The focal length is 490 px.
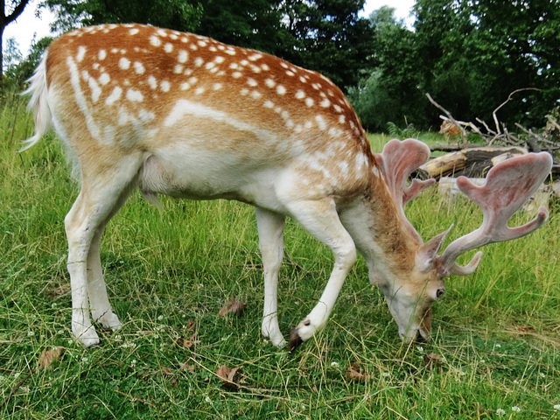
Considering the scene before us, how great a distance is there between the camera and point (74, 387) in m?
2.40

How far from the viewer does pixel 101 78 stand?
262cm

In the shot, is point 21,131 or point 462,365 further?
point 21,131

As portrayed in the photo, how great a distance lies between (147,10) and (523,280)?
11921 mm

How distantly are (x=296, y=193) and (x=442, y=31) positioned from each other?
24394mm

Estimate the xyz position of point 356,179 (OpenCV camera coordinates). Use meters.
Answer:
(0.44, -0.17, 2.81)

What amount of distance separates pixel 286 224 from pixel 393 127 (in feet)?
37.1

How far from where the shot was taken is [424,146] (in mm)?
3348

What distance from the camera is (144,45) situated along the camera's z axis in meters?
2.67

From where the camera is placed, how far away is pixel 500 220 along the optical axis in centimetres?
290

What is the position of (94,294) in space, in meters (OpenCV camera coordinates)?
(-1.15, 0.52, 3.04)

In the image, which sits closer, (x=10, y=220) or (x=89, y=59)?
(x=89, y=59)

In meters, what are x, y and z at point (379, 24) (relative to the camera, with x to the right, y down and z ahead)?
(8.70, -16.21, 42.91)

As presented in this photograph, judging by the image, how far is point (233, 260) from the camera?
4230 millimetres

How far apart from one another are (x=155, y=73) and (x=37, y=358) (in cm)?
162

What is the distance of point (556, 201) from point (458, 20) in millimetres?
18529

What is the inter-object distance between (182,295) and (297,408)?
1495mm

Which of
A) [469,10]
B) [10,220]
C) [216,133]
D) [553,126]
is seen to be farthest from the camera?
[469,10]

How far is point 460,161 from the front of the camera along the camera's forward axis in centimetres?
639

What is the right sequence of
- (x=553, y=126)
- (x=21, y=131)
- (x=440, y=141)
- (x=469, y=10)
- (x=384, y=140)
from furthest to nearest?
(x=469, y=10) > (x=440, y=141) > (x=384, y=140) > (x=553, y=126) > (x=21, y=131)

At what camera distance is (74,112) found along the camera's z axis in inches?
105

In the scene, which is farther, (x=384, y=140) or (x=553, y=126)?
(x=384, y=140)

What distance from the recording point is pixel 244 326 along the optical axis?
323 cm
